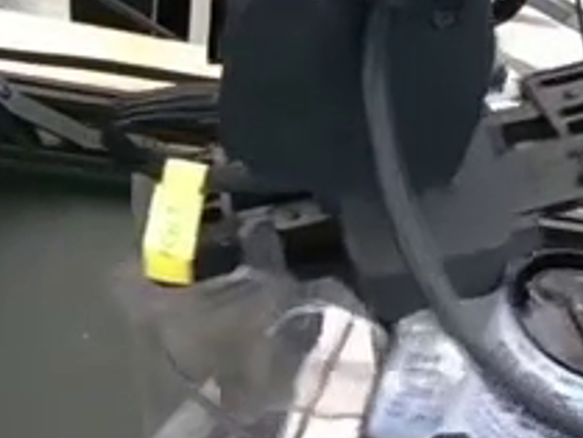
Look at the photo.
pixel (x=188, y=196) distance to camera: 322mm.
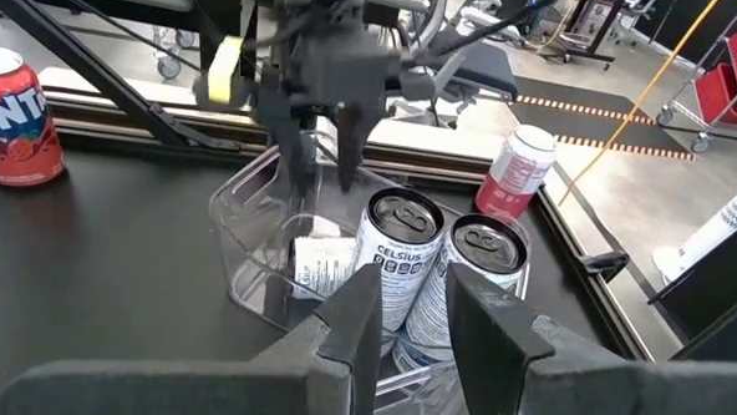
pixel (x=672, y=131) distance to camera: 3427mm.
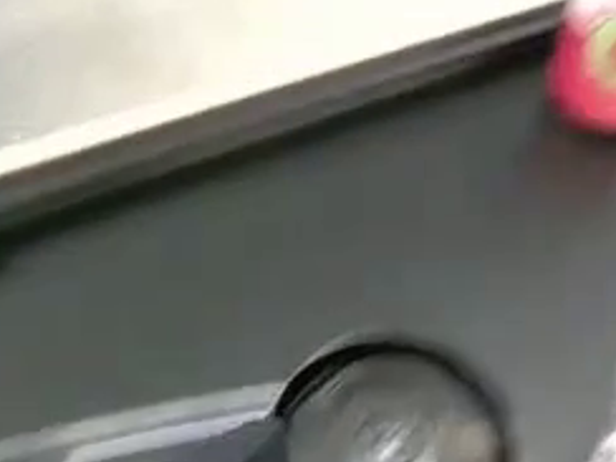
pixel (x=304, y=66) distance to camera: 445mm.
